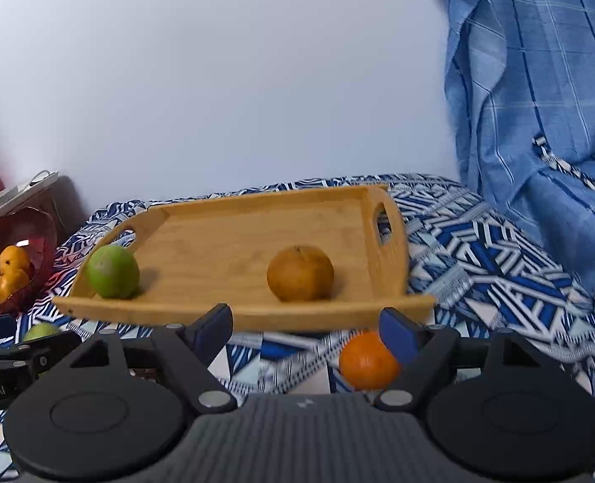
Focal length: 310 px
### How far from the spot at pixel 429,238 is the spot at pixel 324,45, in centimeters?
42.3

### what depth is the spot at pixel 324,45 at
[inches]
20.1

